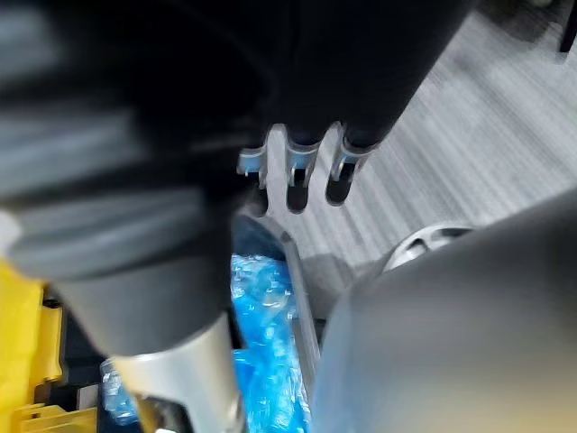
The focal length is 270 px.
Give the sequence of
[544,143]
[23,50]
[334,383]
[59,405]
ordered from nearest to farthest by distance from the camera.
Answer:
[23,50] → [334,383] → [59,405] → [544,143]

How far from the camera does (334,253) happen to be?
606mm

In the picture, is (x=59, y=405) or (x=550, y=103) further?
(x=550, y=103)

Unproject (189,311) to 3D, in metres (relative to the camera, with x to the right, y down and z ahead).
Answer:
(-0.020, 0.018, 0.058)

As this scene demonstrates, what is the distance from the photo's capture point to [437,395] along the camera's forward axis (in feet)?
0.285

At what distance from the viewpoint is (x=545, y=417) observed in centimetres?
6.4

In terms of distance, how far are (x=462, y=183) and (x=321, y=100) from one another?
23.58 inches

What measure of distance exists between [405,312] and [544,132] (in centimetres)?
65.1

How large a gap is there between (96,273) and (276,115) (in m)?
0.050

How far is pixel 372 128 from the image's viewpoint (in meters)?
0.083

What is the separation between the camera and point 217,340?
0.066 m

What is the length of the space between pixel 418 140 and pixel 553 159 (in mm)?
237

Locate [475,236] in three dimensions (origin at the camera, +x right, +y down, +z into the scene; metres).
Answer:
(0.074, 0.004, 0.103)

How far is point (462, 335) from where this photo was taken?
0.087 metres

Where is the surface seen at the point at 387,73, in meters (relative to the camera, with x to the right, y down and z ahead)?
(0.025, -0.036, 0.064)

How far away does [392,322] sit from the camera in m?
0.111

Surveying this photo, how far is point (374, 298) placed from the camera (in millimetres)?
126

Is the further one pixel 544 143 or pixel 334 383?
pixel 544 143

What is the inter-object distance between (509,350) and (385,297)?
48 millimetres

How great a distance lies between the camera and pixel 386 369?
0.344 ft

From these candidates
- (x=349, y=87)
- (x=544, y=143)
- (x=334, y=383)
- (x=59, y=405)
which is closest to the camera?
(x=349, y=87)

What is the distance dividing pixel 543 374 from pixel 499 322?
0.016 m

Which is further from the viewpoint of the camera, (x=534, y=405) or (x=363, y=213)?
(x=363, y=213)
